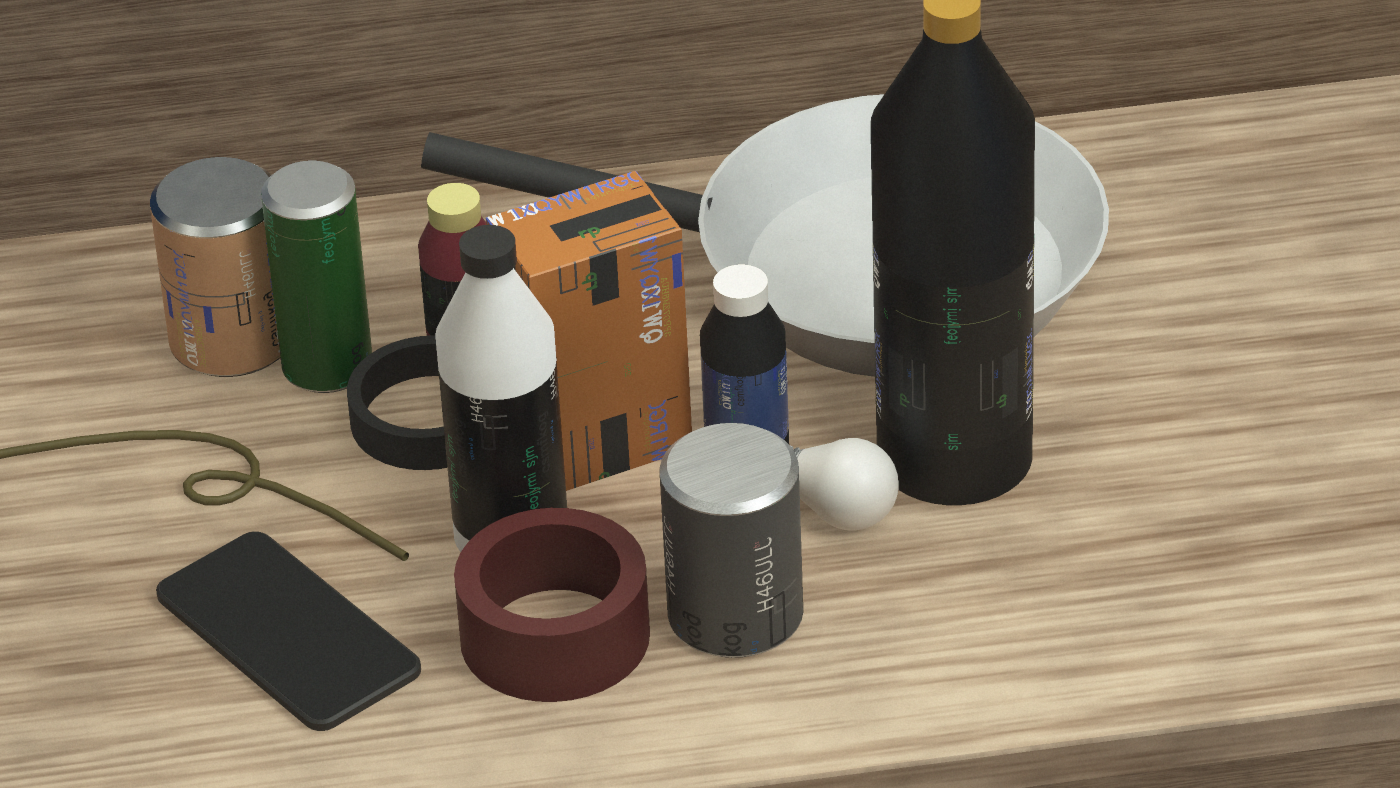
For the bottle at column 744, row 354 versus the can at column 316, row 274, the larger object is the can.
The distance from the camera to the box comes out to 2.7 metres.
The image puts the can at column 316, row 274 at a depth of 2.8 metres.
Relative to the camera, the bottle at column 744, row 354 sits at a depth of 2.7 metres.
